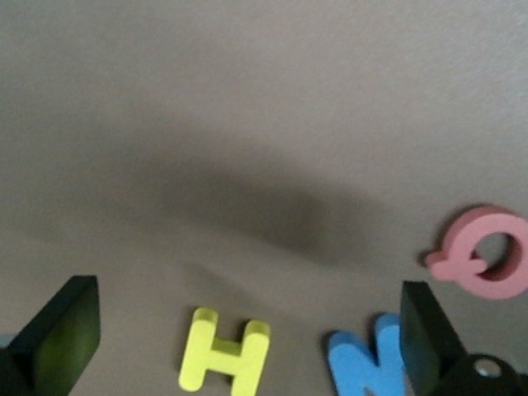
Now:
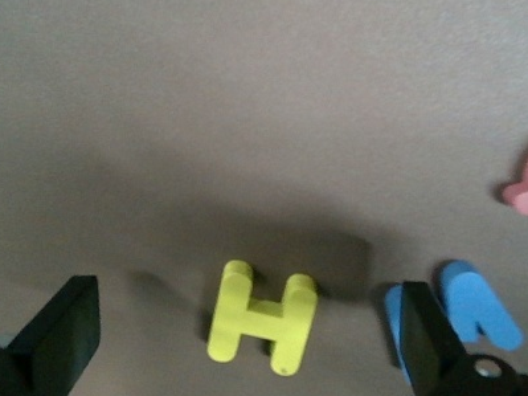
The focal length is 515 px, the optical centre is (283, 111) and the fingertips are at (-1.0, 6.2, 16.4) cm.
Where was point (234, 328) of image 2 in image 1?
[201, 363]
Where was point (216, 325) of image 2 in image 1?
[186, 360]
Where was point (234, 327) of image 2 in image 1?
[201, 363]
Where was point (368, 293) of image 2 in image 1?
[314, 337]
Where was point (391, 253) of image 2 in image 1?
[333, 304]
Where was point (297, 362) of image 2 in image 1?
[253, 393]
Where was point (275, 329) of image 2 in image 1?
[235, 365]
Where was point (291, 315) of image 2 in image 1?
[248, 355]
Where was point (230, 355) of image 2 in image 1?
[197, 386]
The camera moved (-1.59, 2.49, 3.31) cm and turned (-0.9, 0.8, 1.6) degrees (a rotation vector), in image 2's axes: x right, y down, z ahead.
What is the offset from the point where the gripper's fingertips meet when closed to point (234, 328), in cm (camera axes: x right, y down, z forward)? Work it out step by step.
Match in image 1: (201, 363)
Lens distortion: small
With the camera's turn undone = (201, 363) rotated by (0.9, -0.8, -1.6) degrees = (201, 356)
Parallax in x = 201 - 234 = -33 px
Pixels from centre = 201 - 283 = -82 px
Depth = (focal length × move right - pixels from centre × move ahead) / parallax = (515 × (-1.59) - (-82) × 3.31) / (-33) = (-818.85 - (-271.42)) / (-33) = -547.43 / (-33) = 16.6 cm
Right of the camera = (x - centre x) × depth / focal length = (234 - 283) × 16.6 / 515 = -1.6 cm
Down from the camera = (y - centre y) × depth / focal length = (328 - 111) × 16.6 / 515 = 7.0 cm
Offset = (right, down, depth) - fingertips = (-1.6, 7.0, 16.6) - (-1.0, 6.2, 16.4) = (-0.6, 0.8, 0.2) cm
Between the fingers? yes
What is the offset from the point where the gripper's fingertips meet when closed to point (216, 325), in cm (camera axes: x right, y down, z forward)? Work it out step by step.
Match in image 1: (186, 360)
Lens distortion: small
With the camera's turn undone = (186, 360) rotated by (0.9, -0.8, -1.6) degrees = (186, 353)
Parallax in x = 186 - 216 = -30 px
Pixels from centre = 186 - 283 = -97 px
Depth = (focal length × move right - pixels from centre × move ahead) / parallax = (515 × (-1.59) - (-97) × 3.31) / (-30) = (-818.85 - (-321.07)) / (-30) = -497.78 / (-30) = 16.6 cm
Right of the camera = (x - centre x) × depth / focal length = (216 - 283) × 16.6 / 515 = -2.2 cm
Down from the camera = (y - centre y) × depth / focal length = (325 - 111) × 16.6 / 515 = 6.9 cm
Offset = (right, down, depth) - fingertips = (-2.2, 6.9, 16.6) - (-1.0, 6.2, 16.4) = (-1.2, 0.7, 0.2) cm
Between the fingers? yes
